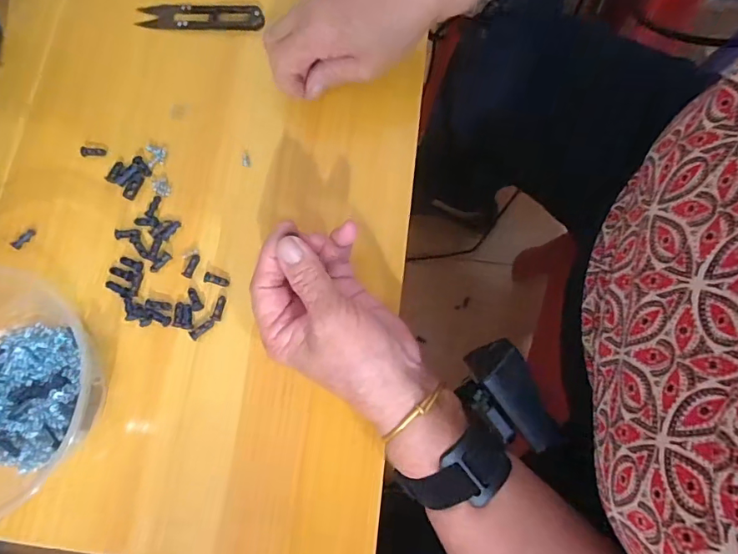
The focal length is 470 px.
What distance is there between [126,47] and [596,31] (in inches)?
15.87

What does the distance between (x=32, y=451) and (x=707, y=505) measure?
35.2 centimetres

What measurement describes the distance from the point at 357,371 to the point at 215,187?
0.597ft

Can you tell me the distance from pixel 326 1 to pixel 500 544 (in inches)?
13.16

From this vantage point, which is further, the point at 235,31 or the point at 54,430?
the point at 235,31

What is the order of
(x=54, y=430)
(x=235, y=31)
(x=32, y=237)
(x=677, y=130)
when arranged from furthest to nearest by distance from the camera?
(x=235, y=31) > (x=32, y=237) > (x=54, y=430) > (x=677, y=130)

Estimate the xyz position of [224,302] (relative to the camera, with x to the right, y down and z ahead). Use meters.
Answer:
(-0.096, 0.017, 0.317)

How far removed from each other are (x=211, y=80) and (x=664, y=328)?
343 millimetres

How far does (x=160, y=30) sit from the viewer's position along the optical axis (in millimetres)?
379

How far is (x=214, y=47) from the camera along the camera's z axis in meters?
0.37

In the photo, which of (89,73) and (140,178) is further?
(89,73)

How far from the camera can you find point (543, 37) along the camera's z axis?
446mm

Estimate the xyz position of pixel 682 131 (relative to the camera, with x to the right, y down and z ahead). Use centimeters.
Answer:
(16.3, -7.6, 24.7)

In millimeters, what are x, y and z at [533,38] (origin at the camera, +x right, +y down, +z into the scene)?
(156, -227, 451)

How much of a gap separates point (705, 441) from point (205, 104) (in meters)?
0.37

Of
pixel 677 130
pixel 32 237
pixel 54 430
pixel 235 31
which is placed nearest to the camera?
pixel 677 130

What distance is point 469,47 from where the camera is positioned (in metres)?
0.47

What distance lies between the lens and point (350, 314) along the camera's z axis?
0.25 meters

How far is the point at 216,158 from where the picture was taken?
1.143 ft

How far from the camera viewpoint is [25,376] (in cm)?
29.9

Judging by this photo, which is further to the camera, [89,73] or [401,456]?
[89,73]

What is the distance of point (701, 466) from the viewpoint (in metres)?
0.19

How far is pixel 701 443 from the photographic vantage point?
0.637 ft
